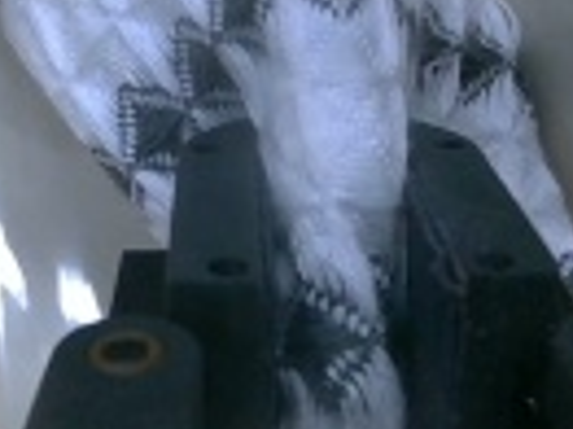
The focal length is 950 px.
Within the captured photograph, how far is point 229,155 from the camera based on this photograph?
3.45 inches

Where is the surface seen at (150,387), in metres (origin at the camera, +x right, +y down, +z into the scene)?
(-0.009, 0.012, 0.065)

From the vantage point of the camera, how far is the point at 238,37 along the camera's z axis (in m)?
0.090

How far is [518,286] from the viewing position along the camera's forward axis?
0.073 m

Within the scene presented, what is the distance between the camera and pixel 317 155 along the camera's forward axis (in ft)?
0.288

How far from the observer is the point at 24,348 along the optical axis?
0.529 ft

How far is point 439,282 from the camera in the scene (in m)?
0.079

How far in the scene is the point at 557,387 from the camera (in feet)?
0.230

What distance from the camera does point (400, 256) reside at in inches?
3.48

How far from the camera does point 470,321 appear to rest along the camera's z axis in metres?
0.074

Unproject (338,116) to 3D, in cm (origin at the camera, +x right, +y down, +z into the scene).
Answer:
(0.5, -0.9, 8.8)

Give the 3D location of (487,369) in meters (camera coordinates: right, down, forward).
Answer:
(0.015, 0.012, 0.075)
